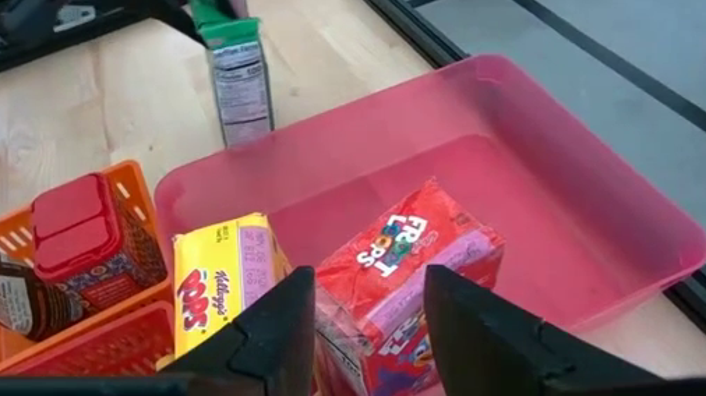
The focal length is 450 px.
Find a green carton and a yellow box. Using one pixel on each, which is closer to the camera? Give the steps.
Green carton: at (236, 80), depth ≈ 31.8 cm
Yellow box: at (218, 307), depth ≈ 15.8 cm
Comparison: 15.8 < 31.8
Closer to the camera: yellow box
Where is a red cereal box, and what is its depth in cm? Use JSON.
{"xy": [413, 267], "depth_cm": 16.0}
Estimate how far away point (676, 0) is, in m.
1.652
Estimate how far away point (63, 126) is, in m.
0.440
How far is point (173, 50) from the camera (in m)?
0.490
